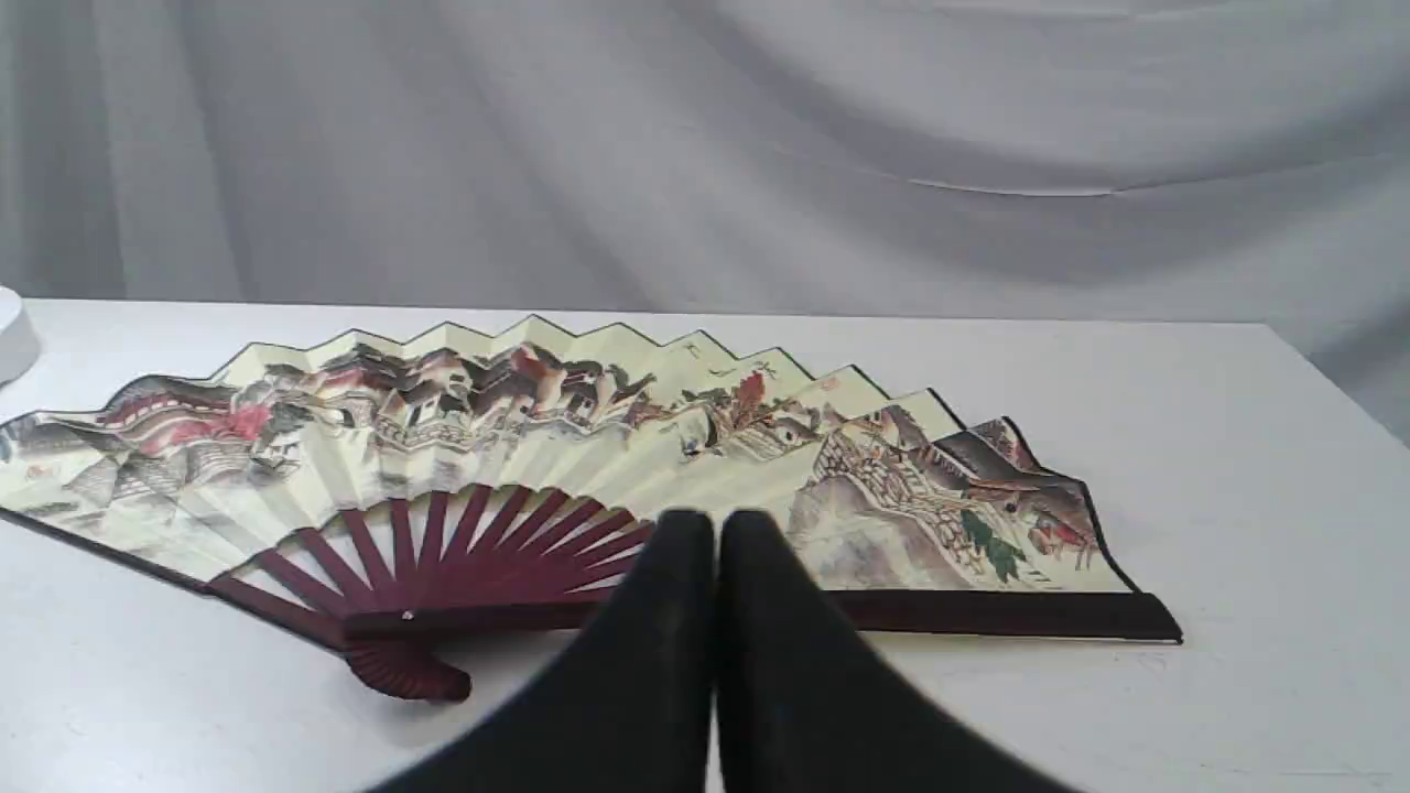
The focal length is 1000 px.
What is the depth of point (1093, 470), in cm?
52.2
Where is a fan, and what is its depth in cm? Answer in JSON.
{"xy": [528, 440], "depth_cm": 52.6}
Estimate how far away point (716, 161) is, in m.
1.506
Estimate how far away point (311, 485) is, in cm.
49.5
